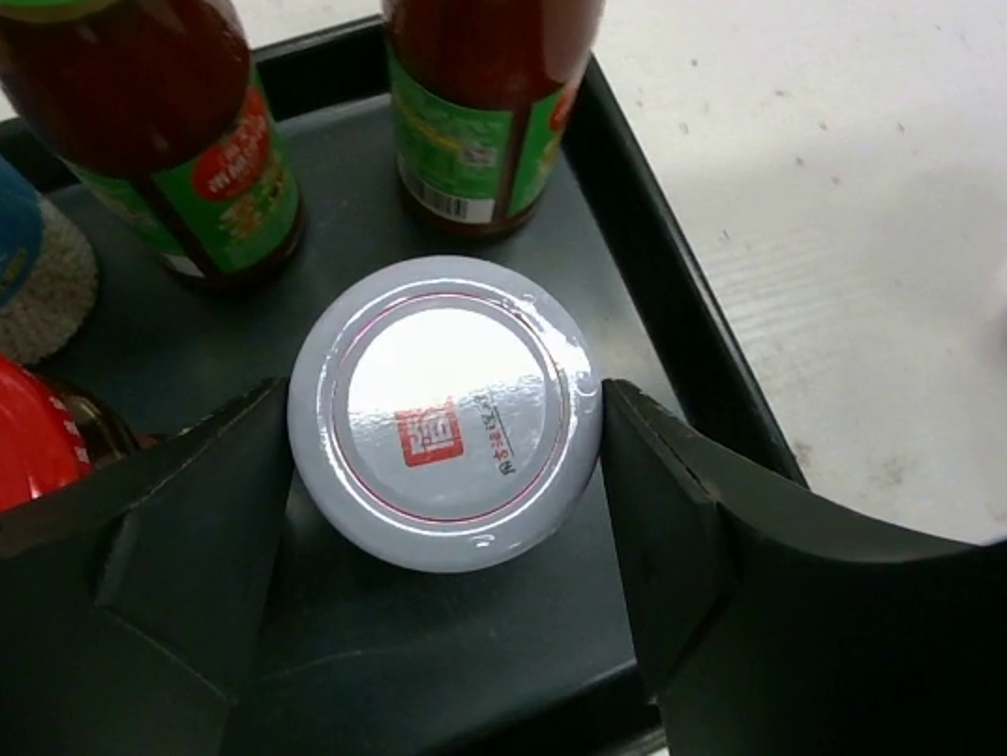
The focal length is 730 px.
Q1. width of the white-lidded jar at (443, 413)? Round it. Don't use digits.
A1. six centimetres

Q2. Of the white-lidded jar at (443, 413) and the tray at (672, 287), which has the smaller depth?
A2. the white-lidded jar

